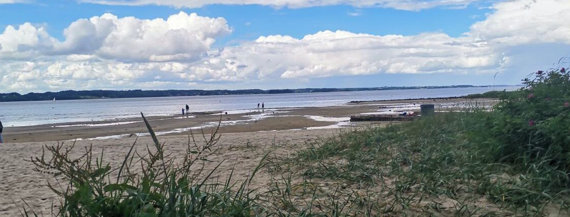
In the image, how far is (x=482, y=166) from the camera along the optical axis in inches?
221

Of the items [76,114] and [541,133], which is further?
[76,114]

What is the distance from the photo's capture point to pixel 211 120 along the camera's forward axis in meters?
31.8

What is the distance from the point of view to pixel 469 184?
5071 mm

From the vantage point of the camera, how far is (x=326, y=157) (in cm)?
725

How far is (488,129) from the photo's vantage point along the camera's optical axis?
6.30 metres

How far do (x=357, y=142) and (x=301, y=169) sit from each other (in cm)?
182

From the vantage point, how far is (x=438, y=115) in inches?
374

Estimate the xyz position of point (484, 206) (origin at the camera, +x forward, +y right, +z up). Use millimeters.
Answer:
(4505, 1943, -951)

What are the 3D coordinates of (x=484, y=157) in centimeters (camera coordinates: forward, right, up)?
(590, 255, -62)

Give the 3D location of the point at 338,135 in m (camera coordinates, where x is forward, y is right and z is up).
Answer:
(9.91, 1.15, -0.57)

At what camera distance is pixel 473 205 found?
450 centimetres

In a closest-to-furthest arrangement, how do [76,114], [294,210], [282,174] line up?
1. [294,210]
2. [282,174]
3. [76,114]

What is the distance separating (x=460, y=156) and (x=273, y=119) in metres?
25.1

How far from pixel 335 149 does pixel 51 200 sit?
431 cm

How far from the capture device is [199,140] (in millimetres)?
13450

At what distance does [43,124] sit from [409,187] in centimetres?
3540

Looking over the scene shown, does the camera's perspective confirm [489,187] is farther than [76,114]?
No

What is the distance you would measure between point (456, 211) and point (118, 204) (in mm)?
2965

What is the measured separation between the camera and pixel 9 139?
2285 centimetres

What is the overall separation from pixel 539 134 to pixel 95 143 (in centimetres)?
1260

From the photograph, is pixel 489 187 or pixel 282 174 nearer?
pixel 489 187

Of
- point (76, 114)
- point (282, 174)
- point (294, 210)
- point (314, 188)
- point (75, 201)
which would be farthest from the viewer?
point (76, 114)
